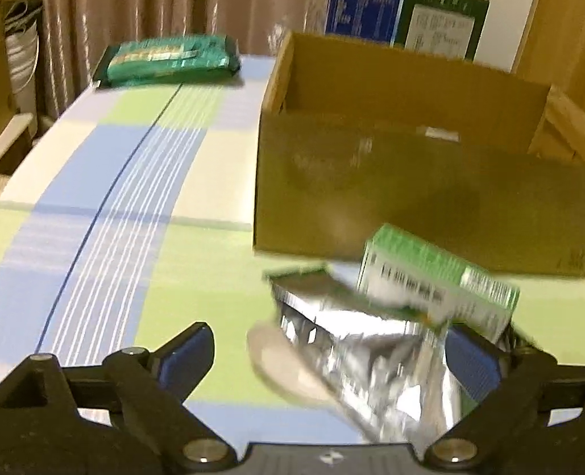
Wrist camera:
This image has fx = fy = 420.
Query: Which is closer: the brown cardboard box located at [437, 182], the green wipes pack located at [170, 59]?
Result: brown cardboard box
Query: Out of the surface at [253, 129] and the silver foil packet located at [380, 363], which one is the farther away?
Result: surface at [253, 129]
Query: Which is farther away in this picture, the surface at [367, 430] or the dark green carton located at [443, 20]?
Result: dark green carton located at [443, 20]
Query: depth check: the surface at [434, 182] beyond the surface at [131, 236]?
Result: No.
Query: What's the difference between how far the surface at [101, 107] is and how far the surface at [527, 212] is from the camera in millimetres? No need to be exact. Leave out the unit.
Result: 211
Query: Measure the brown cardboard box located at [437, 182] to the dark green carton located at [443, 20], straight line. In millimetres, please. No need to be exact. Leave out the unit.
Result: 334
